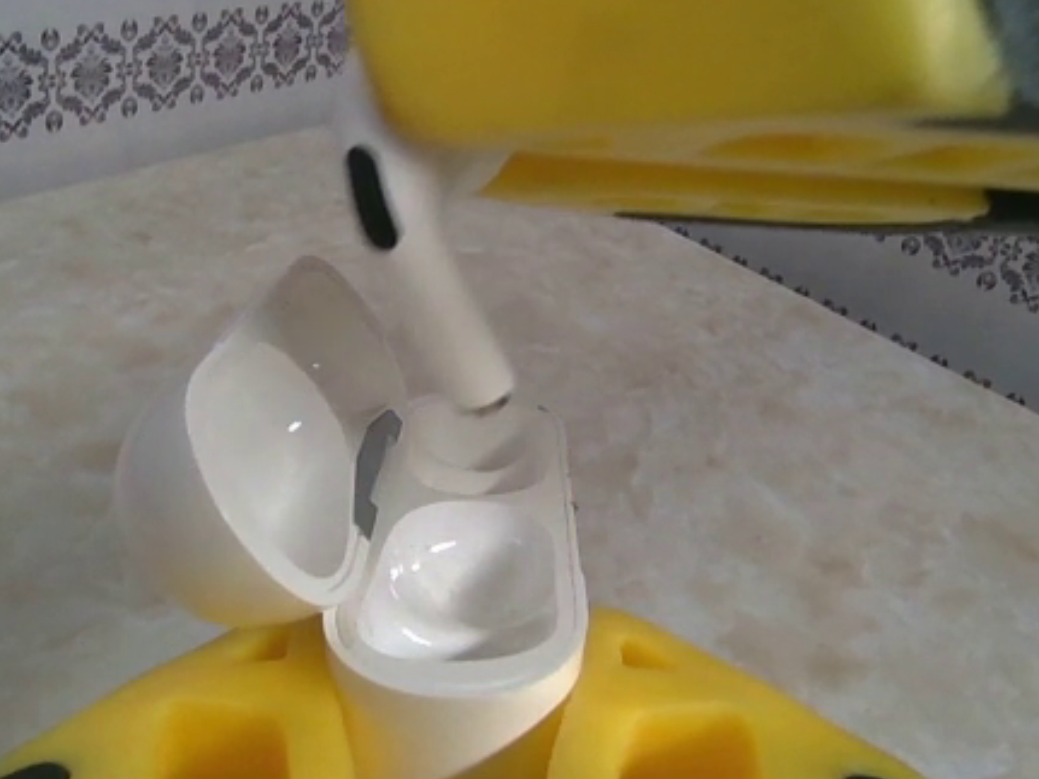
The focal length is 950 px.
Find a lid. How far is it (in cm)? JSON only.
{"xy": [237, 464], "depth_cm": 7.2}
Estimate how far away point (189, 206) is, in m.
0.663
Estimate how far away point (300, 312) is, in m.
0.099
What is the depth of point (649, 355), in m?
0.613
